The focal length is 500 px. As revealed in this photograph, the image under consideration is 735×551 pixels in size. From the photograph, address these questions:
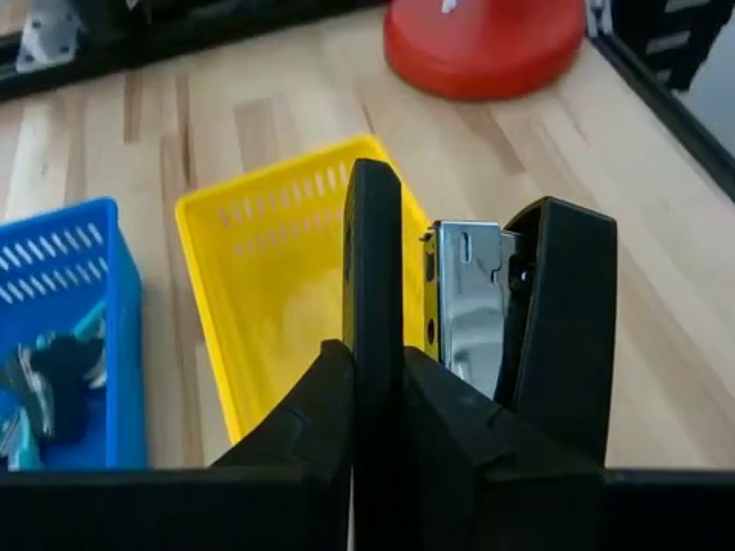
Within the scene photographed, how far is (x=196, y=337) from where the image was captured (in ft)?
0.896

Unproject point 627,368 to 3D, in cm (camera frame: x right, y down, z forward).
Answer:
(12.9, 4.6, 25.6)

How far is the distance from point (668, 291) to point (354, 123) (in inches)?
8.72

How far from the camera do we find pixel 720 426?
23.9cm

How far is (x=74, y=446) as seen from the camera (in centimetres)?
24.1

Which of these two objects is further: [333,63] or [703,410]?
[333,63]

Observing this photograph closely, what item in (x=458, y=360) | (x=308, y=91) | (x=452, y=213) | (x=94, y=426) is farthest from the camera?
(x=308, y=91)

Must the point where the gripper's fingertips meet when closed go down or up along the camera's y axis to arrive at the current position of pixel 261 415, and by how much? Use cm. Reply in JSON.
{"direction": "down", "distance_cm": 4.7}

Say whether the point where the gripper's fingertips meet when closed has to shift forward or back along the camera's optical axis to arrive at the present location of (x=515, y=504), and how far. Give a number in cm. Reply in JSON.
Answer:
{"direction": "back", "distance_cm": 5.7}

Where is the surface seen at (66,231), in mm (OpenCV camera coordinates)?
(-168, -25, 264)

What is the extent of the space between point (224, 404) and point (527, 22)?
330 mm

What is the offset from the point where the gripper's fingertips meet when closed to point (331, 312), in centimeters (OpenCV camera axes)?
(-2.2, 0.1, 16.5)

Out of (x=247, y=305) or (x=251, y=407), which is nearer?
(x=251, y=407)

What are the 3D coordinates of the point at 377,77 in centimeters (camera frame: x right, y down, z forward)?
(0.7, -15.1, 38.0)

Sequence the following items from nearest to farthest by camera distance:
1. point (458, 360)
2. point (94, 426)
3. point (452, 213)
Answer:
point (458, 360), point (94, 426), point (452, 213)

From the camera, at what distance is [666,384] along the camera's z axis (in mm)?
250

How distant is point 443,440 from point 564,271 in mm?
67

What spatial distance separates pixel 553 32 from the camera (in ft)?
1.154

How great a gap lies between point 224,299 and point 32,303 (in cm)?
13.5

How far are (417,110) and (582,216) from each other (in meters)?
0.250

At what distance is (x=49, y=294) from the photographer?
0.948 feet

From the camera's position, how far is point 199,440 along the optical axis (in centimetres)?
24.2

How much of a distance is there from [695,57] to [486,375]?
60.9cm

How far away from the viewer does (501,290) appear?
0.410 ft

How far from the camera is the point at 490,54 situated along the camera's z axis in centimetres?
34.6

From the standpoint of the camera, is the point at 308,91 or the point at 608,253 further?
the point at 308,91

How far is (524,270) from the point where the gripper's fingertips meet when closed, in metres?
0.046
